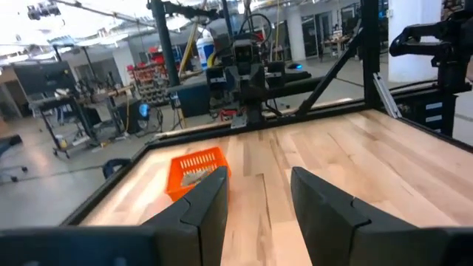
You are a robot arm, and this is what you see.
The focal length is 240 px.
Question: how much do we shift the wrist sideways to center the fingers on the basket at (x=208, y=159)
In cm, please. A rough figure will do. Just the number. Use signs: + is right.
Answer: -8

